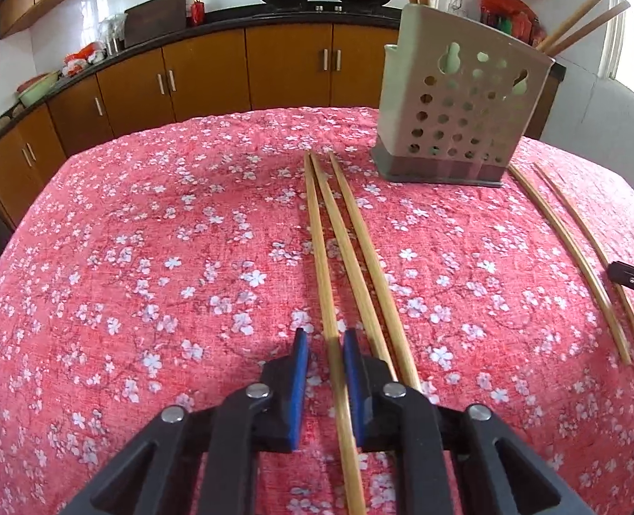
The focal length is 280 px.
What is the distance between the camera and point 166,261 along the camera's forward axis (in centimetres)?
15.4

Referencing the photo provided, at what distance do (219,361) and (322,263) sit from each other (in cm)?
7.3

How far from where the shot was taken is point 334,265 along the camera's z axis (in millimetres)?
155

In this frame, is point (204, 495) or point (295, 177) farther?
point (295, 177)

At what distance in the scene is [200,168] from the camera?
221 millimetres

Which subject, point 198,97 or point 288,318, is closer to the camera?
point 288,318

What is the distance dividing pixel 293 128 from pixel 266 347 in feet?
0.746

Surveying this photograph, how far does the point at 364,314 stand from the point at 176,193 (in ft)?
0.560

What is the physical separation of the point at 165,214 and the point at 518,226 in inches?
10.78

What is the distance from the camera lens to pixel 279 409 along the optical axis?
0.070 m

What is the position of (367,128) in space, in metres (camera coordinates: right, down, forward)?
(0.052, -0.137, 0.272)

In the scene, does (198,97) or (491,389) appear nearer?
(491,389)

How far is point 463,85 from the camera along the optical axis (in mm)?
145

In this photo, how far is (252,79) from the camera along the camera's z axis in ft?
3.373

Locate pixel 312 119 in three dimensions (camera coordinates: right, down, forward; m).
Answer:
(-0.005, -0.153, 0.283)

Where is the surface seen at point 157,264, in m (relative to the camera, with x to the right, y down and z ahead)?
(-0.098, 0.004, 0.152)

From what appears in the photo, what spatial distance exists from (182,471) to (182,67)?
134.7 centimetres

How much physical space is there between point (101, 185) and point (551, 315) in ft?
1.306

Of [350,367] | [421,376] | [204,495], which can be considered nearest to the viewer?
[204,495]

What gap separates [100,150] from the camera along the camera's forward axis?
0.900ft

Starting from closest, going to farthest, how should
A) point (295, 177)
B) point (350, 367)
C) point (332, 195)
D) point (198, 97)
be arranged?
point (350, 367), point (332, 195), point (295, 177), point (198, 97)

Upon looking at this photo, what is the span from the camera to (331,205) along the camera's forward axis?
0.180 m

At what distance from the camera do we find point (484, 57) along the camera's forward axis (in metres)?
0.125
